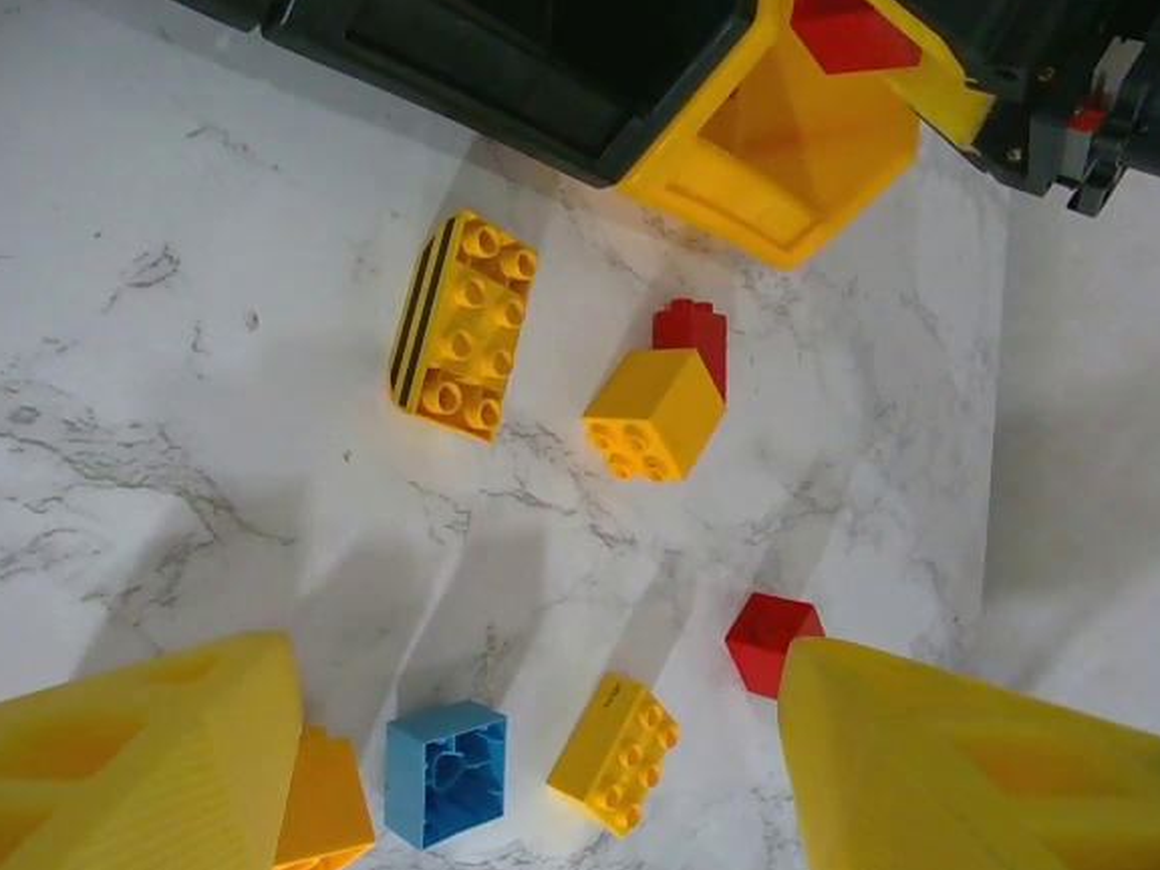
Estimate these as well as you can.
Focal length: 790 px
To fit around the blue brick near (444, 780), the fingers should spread 3.7 centimetres.
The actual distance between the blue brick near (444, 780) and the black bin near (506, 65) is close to 20.7 centimetres.
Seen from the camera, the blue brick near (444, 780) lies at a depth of 23.9 centimetres.
